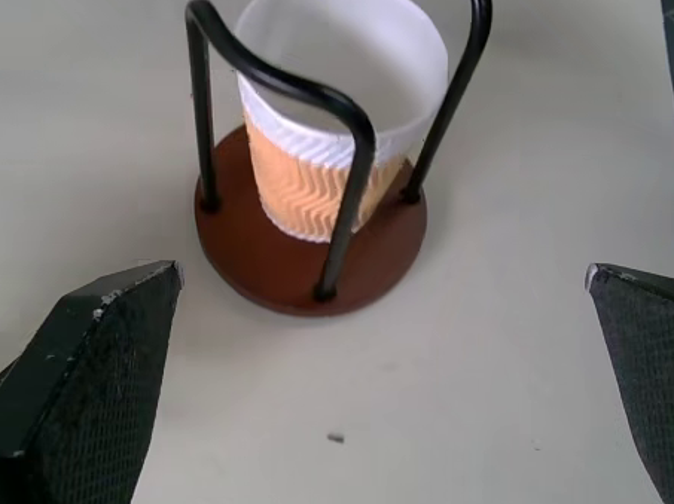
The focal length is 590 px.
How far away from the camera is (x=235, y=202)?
0.250 meters

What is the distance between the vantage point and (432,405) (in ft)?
0.761

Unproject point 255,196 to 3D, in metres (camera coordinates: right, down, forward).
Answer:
(-0.035, -0.024, 0.253)

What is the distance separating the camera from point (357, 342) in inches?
9.39

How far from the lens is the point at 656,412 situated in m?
0.083

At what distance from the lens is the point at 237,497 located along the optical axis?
0.683ft

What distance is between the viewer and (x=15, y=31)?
0.913 feet

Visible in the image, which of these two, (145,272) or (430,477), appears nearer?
(145,272)

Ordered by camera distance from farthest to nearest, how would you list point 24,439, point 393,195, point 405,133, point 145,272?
point 393,195, point 405,133, point 145,272, point 24,439

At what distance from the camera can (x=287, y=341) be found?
235mm

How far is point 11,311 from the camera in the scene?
222 mm

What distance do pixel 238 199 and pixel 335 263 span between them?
0.063 metres

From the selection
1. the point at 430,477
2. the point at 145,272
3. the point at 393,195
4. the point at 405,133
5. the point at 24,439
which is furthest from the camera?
the point at 393,195

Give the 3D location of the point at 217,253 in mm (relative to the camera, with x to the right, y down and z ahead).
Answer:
(-48, 0, 239)

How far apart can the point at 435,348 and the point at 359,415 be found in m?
0.042

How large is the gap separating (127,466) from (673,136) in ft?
1.064

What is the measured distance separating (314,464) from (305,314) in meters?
0.057

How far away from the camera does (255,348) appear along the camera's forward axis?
23.1 centimetres

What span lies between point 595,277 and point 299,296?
148 mm

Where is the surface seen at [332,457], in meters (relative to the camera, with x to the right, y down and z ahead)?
(-0.002, 0.076, 0.219)

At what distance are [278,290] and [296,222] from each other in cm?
2.9

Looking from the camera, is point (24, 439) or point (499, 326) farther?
point (499, 326)
